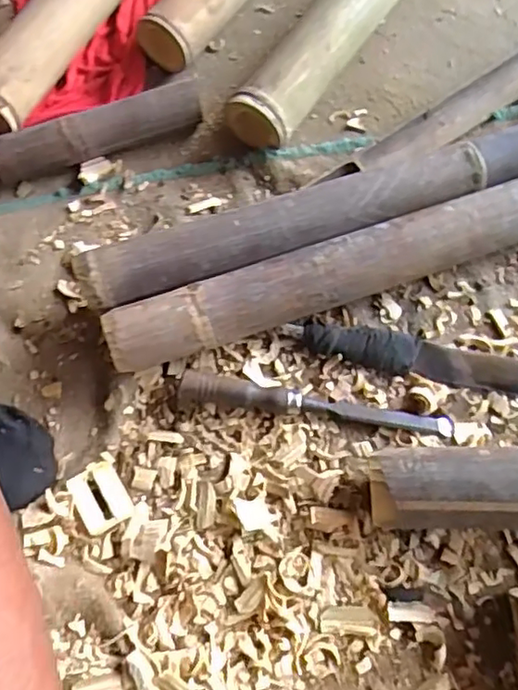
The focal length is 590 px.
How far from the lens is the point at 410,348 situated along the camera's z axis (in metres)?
0.54

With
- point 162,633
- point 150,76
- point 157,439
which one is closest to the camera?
point 162,633

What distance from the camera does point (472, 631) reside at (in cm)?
48.6

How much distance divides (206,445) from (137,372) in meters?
0.09

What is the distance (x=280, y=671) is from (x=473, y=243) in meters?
0.39

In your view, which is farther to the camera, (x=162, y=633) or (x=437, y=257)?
(x=437, y=257)

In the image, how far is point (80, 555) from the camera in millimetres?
509

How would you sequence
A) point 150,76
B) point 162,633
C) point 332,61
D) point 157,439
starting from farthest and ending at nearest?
point 150,76 → point 332,61 → point 157,439 → point 162,633

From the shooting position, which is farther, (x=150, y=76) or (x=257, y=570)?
(x=150, y=76)

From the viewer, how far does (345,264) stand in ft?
1.72

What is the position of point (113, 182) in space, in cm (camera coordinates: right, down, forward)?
(-15.7, -17.6, 61.9)

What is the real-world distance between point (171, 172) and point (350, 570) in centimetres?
42.4

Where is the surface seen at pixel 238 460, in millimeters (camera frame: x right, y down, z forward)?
(-18, 101, 531)

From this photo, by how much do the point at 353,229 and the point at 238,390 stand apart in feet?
0.60

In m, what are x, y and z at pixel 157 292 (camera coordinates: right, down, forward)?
(-0.093, -0.049, 0.530)

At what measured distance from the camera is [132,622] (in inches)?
19.24

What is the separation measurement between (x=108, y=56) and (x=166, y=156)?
0.16 m

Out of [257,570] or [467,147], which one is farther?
[467,147]

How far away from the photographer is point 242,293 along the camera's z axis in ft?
1.70

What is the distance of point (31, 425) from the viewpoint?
532 millimetres

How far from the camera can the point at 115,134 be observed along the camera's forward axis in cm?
60.2

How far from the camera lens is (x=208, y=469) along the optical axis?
1.741 ft

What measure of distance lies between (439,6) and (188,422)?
588mm
